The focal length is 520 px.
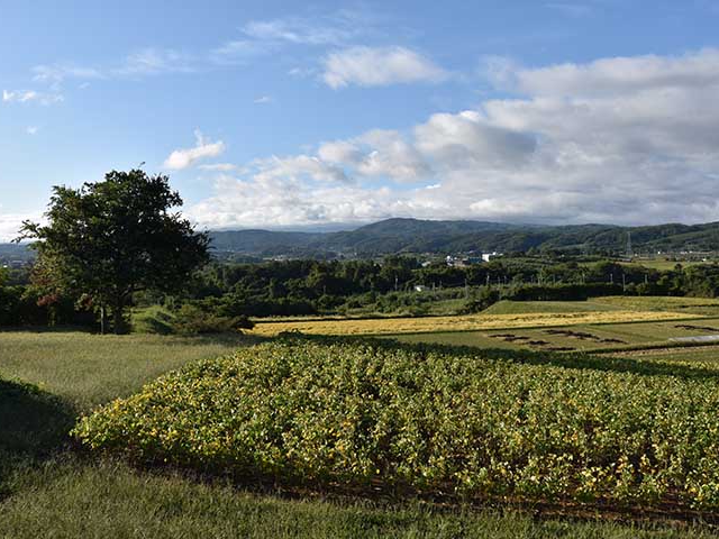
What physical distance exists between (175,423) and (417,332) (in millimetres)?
37673

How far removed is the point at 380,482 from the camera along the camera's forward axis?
7832 millimetres

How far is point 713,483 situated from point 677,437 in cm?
178

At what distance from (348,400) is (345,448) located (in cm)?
259

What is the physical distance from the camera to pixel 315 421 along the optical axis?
861cm

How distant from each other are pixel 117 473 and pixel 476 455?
5305 millimetres

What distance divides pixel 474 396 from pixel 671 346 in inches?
1322

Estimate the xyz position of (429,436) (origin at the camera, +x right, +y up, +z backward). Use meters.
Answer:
(1.22, -2.90, -9.03)

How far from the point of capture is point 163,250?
2623 centimetres

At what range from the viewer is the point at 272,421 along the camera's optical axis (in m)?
8.80

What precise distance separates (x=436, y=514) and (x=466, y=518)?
379 mm

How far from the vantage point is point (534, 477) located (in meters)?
6.97

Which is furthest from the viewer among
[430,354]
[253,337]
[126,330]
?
[126,330]

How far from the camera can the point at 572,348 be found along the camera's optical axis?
37610 mm

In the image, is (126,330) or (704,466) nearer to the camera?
(704,466)

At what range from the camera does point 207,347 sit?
20.5 metres

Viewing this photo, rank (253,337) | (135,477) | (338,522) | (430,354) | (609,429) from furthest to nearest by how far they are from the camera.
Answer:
(253,337), (430,354), (609,429), (135,477), (338,522)

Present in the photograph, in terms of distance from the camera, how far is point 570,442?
8270mm

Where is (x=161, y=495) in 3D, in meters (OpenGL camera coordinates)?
(-2.60, -2.97, -6.77)

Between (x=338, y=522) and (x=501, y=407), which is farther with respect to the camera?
(x=501, y=407)

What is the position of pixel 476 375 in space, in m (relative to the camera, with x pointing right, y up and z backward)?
(3.06, -2.77, -13.59)

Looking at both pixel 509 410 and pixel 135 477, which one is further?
pixel 509 410

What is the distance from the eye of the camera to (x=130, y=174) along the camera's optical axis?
26.5m
